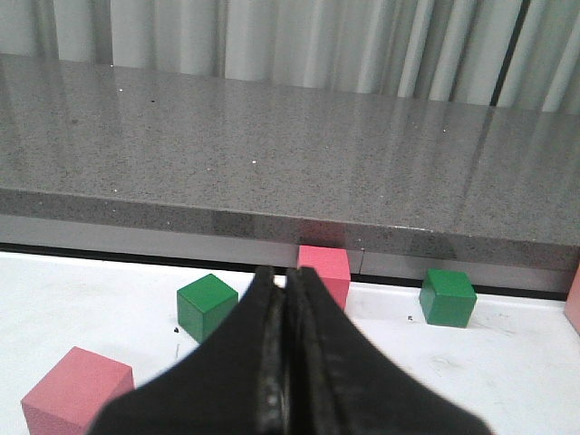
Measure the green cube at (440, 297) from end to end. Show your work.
True size ≈ 6.7 cm
Edge pixels: (419, 295), (475, 301)
Size in the image = √((475 - 419)² + (301 - 295)²) = 56 px
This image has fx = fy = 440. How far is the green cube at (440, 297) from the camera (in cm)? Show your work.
Depth = focal length · true size / size in the image = 440 · 6.7 / 56 = 52.6 cm
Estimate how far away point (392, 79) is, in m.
1.126
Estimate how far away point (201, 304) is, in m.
0.465
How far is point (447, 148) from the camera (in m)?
0.816
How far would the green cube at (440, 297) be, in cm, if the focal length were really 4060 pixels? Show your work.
Depth = focal length · true size / size in the image = 4060 · 6.7 / 56 = 485.8 cm
